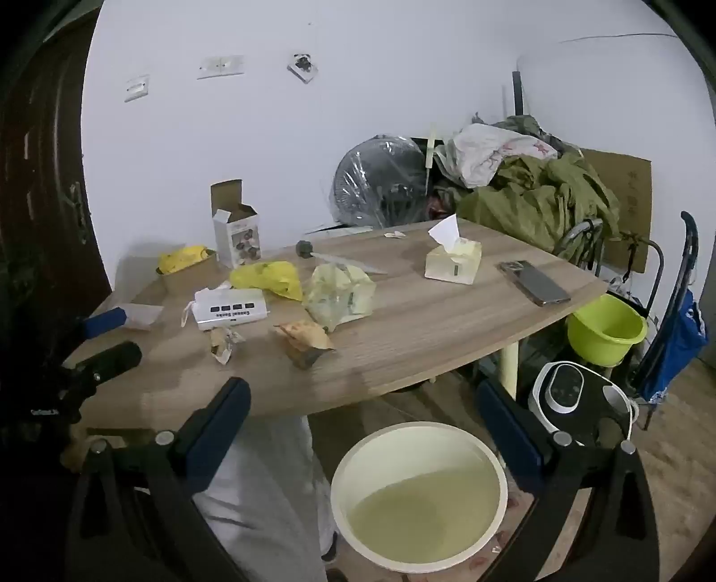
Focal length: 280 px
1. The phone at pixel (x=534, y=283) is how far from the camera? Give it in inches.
~16.4 inches.
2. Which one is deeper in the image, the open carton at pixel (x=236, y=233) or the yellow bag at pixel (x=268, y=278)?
The open carton.
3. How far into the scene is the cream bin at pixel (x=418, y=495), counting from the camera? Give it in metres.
~0.367 metres.
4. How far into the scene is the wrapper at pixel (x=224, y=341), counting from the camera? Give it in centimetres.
~33.4 centimetres.
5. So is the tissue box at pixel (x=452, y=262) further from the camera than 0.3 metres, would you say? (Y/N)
Y.
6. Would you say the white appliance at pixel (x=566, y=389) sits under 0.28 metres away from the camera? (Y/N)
N.
